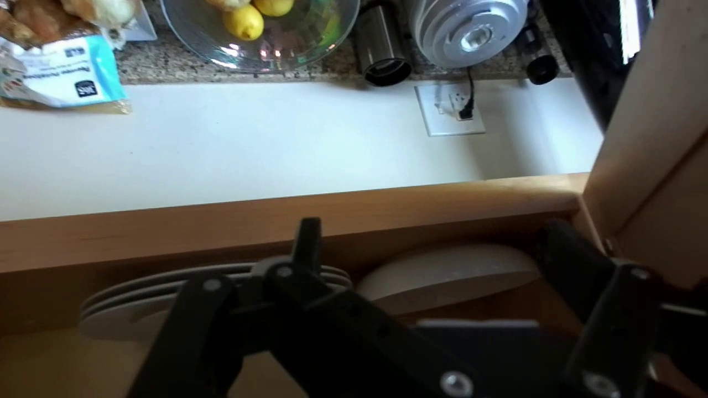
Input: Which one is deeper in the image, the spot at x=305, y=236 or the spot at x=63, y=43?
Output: The spot at x=63, y=43.
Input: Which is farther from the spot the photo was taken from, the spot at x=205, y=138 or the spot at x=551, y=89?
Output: The spot at x=551, y=89.
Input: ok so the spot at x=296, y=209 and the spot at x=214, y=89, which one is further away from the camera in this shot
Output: The spot at x=214, y=89.
